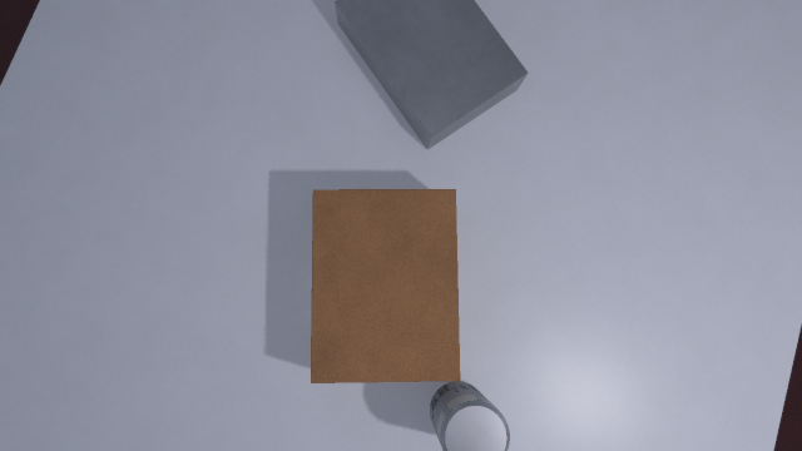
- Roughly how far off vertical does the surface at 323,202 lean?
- ~90 degrees
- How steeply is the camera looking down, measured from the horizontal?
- ~82 degrees
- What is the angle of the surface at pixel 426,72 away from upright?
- ~90 degrees
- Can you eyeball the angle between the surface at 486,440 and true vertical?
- ~90 degrees
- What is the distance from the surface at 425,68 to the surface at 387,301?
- ~11 inches
